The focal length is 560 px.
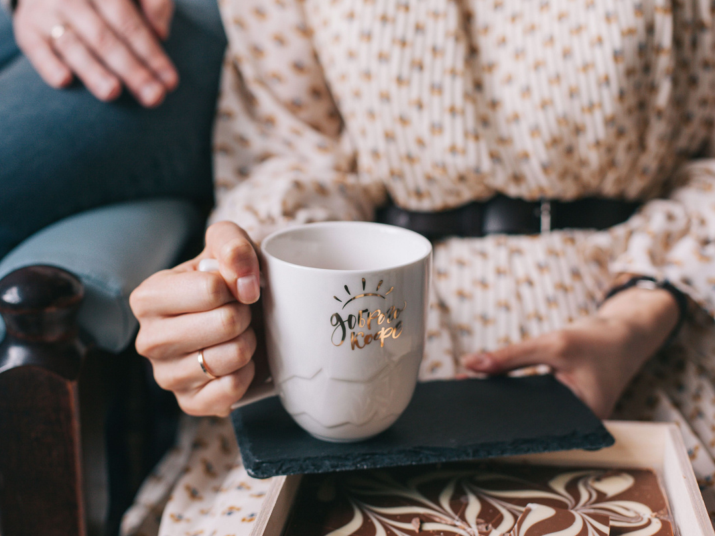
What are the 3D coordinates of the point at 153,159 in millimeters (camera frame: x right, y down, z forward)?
(-260, -138, 709)

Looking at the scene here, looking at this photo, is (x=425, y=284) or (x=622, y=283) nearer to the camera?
(x=425, y=284)

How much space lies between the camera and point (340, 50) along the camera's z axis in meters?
0.71

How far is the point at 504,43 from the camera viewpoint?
0.72 meters

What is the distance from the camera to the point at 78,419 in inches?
18.2

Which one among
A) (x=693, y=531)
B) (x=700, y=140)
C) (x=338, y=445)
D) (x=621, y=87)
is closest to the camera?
(x=693, y=531)

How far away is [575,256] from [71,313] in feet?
1.95

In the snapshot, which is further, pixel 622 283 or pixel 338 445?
pixel 622 283

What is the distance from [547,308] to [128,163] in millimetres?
544

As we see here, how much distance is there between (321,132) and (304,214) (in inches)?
8.7

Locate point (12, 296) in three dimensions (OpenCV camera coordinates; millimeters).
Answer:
(-272, 22, 436)

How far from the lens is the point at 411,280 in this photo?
0.36m

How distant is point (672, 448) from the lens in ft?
1.34

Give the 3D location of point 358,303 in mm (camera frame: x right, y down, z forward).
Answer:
(0, 22, 345)

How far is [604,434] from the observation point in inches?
16.3

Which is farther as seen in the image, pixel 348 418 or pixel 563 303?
pixel 563 303

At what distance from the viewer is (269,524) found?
13.3 inches

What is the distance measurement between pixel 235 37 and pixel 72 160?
28 centimetres

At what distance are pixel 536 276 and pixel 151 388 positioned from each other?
88 cm

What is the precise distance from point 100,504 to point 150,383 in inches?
34.2

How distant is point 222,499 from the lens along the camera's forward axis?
50 cm

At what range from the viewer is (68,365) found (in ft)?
1.51

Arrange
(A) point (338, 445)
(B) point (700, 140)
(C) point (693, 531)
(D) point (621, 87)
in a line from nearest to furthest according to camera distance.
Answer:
(C) point (693, 531) → (A) point (338, 445) → (D) point (621, 87) → (B) point (700, 140)
